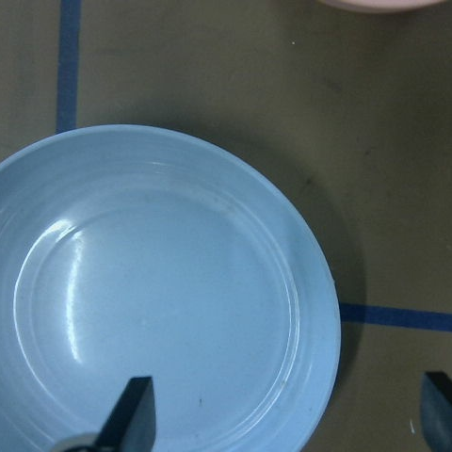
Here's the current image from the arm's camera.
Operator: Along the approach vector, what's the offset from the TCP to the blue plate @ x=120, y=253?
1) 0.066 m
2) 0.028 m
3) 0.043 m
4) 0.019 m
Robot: 1) 0.066 m
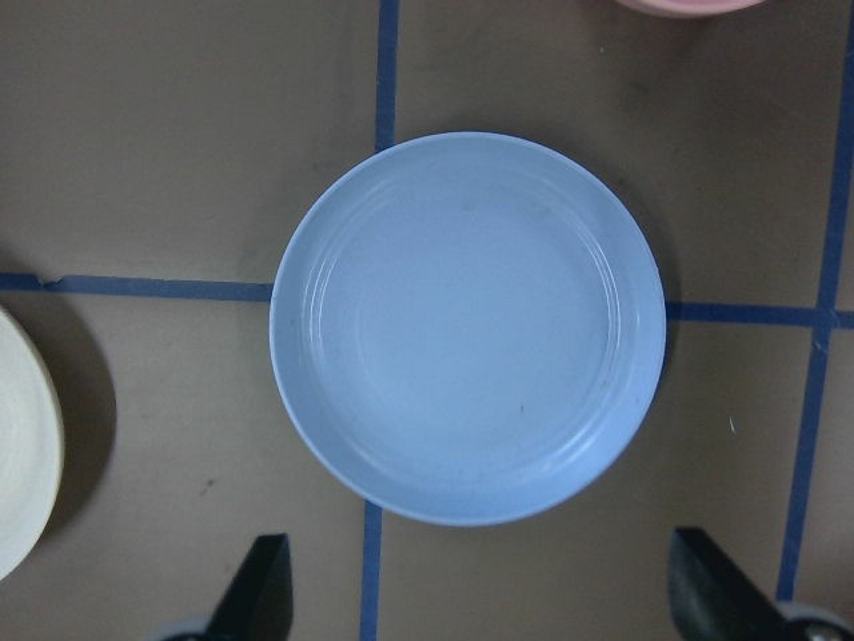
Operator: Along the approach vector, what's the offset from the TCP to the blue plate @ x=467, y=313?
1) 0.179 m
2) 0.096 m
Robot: 1) 0.179 m
